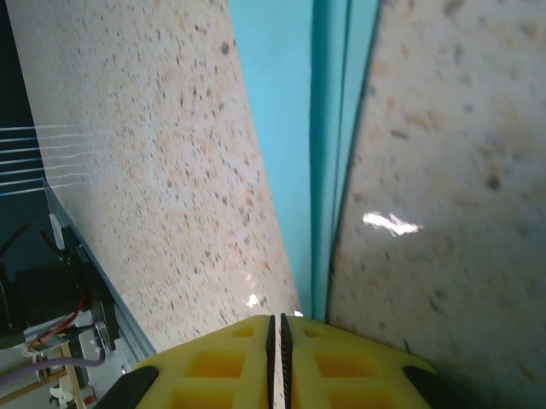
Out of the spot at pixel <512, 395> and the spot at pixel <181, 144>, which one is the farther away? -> the spot at pixel <181, 144>
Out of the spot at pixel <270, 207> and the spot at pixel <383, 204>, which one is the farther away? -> the spot at pixel <270, 207>
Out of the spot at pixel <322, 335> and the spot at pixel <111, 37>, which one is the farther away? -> the spot at pixel <111, 37>
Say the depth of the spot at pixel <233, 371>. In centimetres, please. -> approx. 6.9 cm
